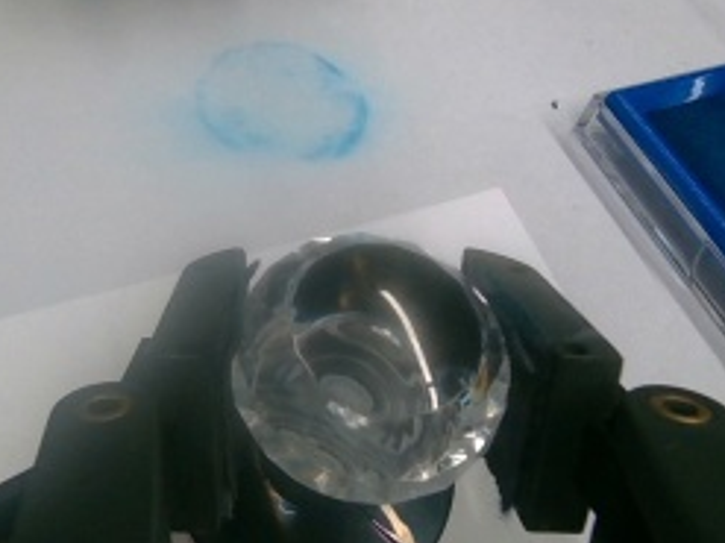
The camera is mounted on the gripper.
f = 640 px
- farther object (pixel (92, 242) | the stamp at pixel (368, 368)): pixel (92, 242)
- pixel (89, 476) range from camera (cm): 5.7
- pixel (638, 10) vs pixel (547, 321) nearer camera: pixel (547, 321)
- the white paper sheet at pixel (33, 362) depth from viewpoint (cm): 12.9
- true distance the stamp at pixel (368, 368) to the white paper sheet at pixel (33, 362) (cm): 8.6
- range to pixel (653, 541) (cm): 6.3
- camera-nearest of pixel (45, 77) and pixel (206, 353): pixel (206, 353)
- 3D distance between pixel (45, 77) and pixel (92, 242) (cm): 5.6
